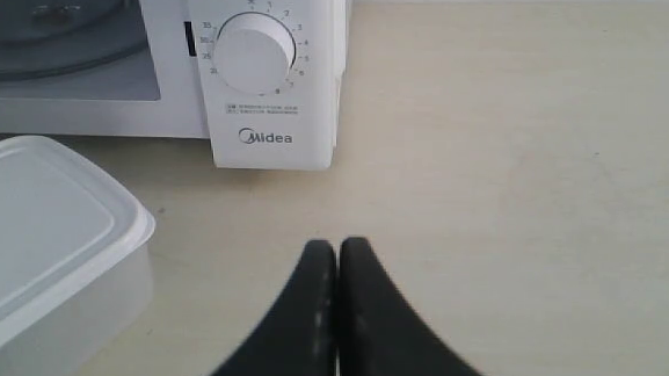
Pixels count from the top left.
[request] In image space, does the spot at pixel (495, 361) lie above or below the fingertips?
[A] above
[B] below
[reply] [B]
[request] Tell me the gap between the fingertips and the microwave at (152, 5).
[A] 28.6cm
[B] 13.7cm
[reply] [A]
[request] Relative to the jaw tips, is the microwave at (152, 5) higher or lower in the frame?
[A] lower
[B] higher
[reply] [B]
